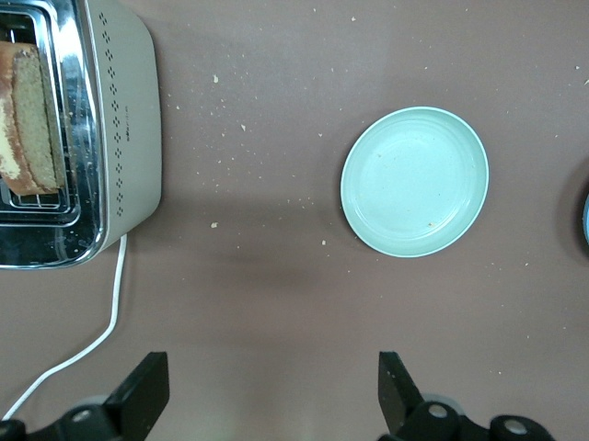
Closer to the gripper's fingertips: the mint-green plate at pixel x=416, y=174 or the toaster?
the toaster
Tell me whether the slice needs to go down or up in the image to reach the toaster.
up
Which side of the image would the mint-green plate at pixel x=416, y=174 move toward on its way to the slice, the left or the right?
left
